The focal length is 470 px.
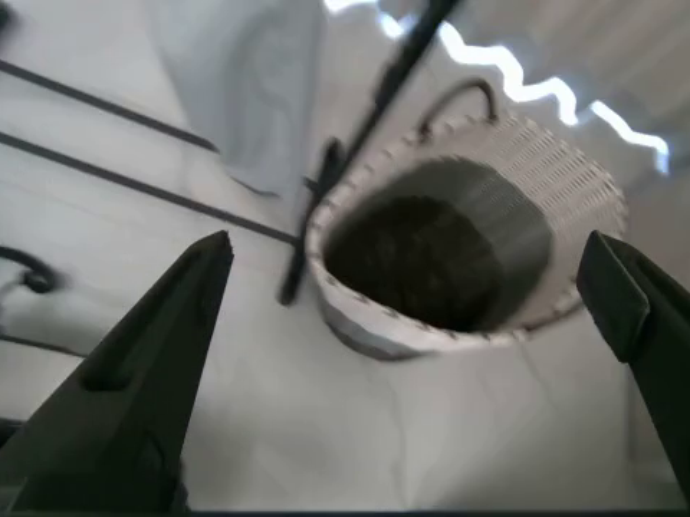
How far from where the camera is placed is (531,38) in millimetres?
1244

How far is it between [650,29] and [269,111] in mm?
1135

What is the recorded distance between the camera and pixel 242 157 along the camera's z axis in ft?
1.837

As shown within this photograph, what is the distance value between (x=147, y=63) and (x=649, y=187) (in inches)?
53.62

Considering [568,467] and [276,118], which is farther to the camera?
[568,467]

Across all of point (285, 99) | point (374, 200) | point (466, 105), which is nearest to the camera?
point (285, 99)

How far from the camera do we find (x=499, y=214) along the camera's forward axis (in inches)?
36.36

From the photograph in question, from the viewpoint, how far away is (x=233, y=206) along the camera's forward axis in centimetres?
100.9

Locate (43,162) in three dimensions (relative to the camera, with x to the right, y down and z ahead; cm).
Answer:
(-58.2, -18.5, 92.5)

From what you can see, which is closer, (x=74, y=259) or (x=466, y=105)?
(x=74, y=259)

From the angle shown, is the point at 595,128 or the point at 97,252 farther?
the point at 595,128

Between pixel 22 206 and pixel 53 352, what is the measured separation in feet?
1.332

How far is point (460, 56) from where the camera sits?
131.0 centimetres

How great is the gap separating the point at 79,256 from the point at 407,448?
0.752m

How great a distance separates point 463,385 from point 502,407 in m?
0.110

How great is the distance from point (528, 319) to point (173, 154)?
2.557ft

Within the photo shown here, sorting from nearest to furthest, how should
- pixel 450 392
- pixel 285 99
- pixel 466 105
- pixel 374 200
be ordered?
pixel 285 99 → pixel 374 200 → pixel 450 392 → pixel 466 105

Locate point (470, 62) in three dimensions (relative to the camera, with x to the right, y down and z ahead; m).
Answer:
(0.364, -0.568, 1.319)

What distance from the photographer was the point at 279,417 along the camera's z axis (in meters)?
0.921

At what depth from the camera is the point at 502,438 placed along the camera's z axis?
1.032 m

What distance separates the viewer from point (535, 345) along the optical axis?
3.664ft

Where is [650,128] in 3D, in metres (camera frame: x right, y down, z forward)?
(0.967, -0.412, 1.403)

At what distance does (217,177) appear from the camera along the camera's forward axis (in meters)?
1.014
